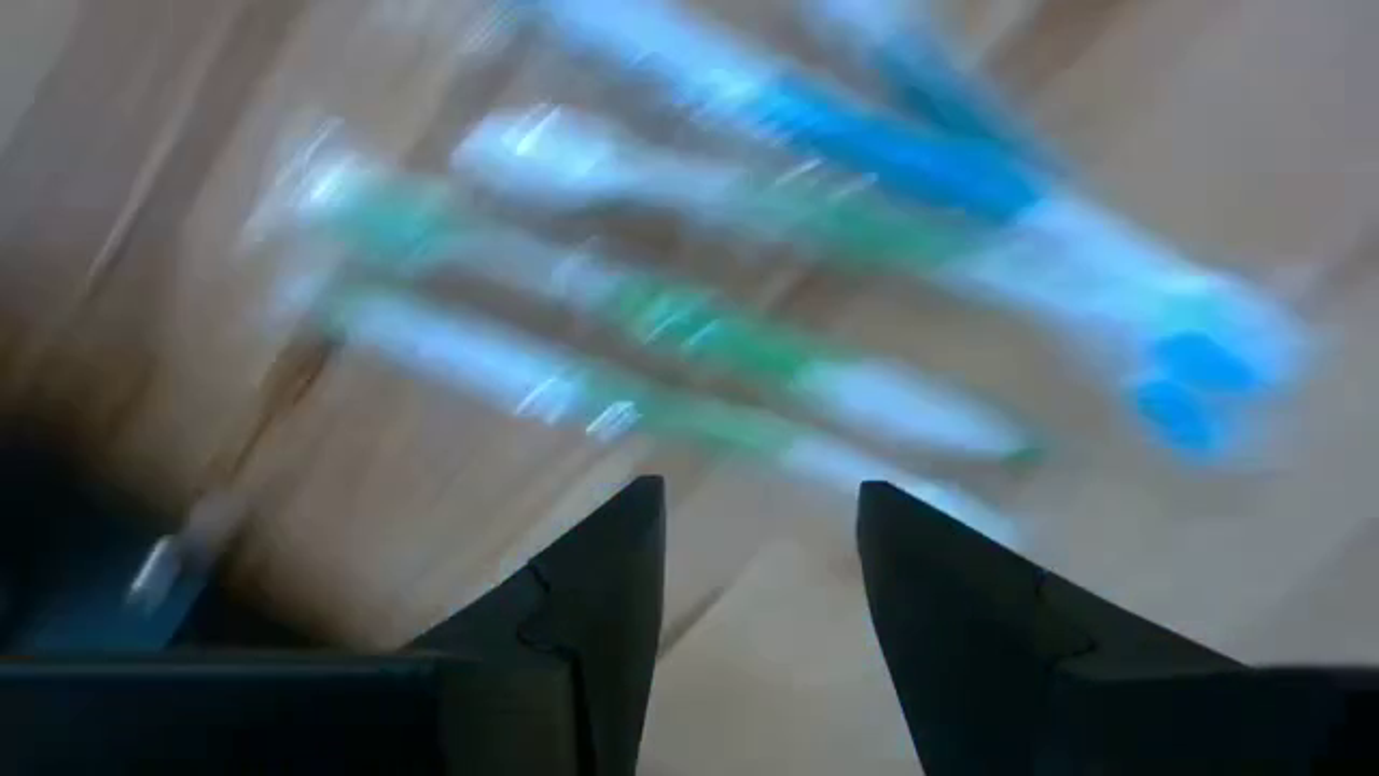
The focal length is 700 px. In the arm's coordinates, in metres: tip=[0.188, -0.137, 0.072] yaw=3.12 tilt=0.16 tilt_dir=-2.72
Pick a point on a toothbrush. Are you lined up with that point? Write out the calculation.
Toothbrush: pixel (548, 386)
Where the gripper would land: (694, 393)
Error right in the image ≈ -0.036 m
Error up in the image ≈ 0.003 m
Image right, in the arm's axes = (cos(yaw), sin(yaw)) = (cos(3.12), sin(3.12)) = (-1.000, 0.022)
Image up, in the arm's axes = (-sin(yaw), cos(yaw)) = (-0.022, -1.000)
Move = error right * image right + error up * image up = -0.036 * (-1.000, 0.022) + 0.003 * (-0.022, -1.000) = (0.036, -0.004) m
Target = tip + move = (0.188, -0.137) + (0.036, -0.004) = (0.224, -0.141) m
Length of the move = sqrt(0.036^2 + (-0.004)^2) = 0.036 m
Lined up (within 0.02 m)? 0.036 >= 0.02, so no
